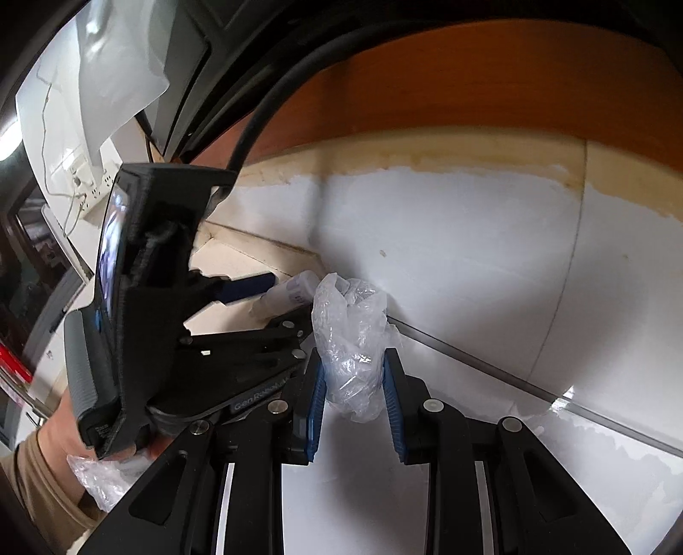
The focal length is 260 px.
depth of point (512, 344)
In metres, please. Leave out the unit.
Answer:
0.117
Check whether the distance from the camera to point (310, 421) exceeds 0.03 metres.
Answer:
yes
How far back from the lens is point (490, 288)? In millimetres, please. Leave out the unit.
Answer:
110
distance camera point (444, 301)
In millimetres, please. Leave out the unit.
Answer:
138
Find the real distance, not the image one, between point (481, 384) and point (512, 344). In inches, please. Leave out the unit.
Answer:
1.2
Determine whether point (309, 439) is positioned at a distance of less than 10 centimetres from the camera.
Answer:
yes
